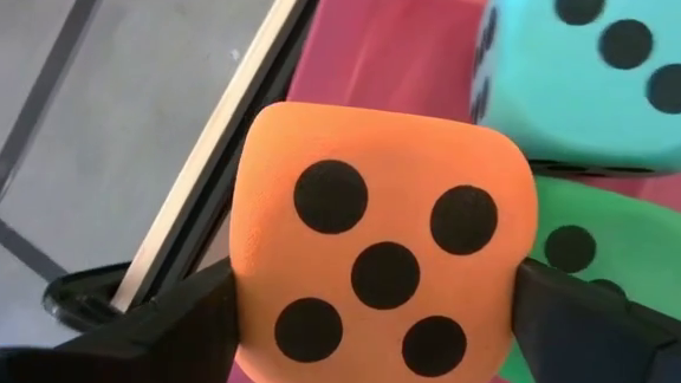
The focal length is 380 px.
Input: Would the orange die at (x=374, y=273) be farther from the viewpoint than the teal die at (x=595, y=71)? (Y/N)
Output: N
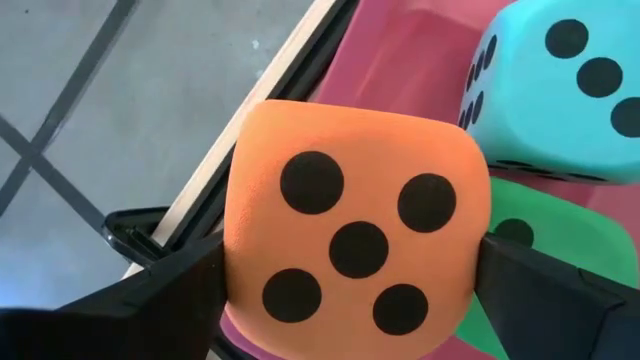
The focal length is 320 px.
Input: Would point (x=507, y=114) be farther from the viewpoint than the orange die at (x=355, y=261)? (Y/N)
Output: Y
